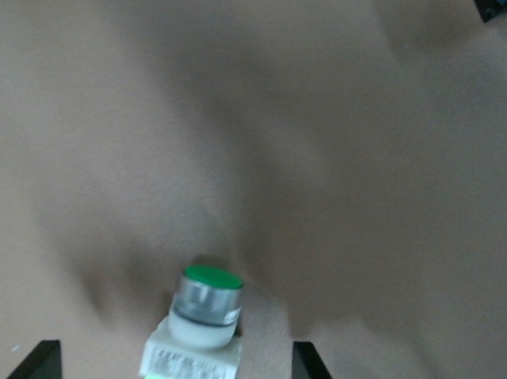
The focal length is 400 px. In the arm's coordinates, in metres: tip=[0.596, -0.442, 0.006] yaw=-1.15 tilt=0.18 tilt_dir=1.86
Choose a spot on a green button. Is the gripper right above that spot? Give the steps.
Green button: at (212, 276)
Going straight down, the gripper lands at: (177, 351)
Gap right in the image ≈ 0.014 m
Gap up in the image ≈ 0.032 m
Image right, in the arm's axes = (cos(yaw), sin(yaw)) = (cos(-1.15), sin(-1.15)) = (0.408, -0.913)
Image up, in the arm's axes = (-sin(yaw), cos(yaw)) = (0.913, 0.408)
Move = gap right · image right + gap up · image up = 0.014 · (0.408, -0.913) + 0.032 · (0.913, 0.408) = (0.035, 0.000) m
Goal = tip + move = (0.596, -0.442) + (0.035, 0.000) = (0.631, -0.442) m
Distance to move = √(0.035² + 0.000²) = 0.035 m
Lined up (within 0.02 m)? 0.035 ≥ 0.02, so no
